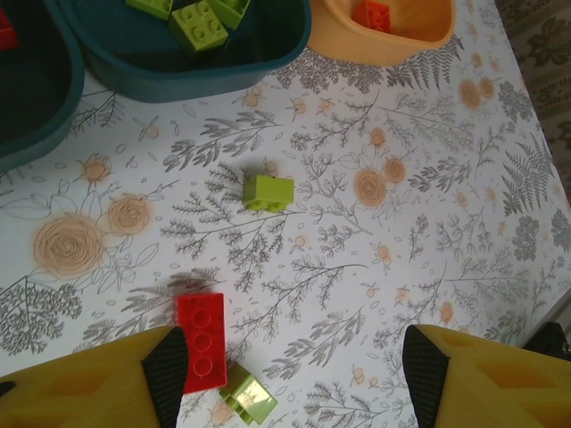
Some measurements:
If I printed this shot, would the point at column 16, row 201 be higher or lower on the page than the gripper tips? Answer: higher
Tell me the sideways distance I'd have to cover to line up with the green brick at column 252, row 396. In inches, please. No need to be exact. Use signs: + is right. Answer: -1
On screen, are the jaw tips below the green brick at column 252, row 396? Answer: no
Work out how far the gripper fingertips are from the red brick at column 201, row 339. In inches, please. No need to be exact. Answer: 6
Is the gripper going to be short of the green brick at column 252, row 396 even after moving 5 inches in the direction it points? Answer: no
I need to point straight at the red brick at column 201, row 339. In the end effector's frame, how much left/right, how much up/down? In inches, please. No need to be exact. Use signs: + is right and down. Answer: (-2, 4)
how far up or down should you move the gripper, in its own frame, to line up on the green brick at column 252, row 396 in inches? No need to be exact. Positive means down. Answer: 6
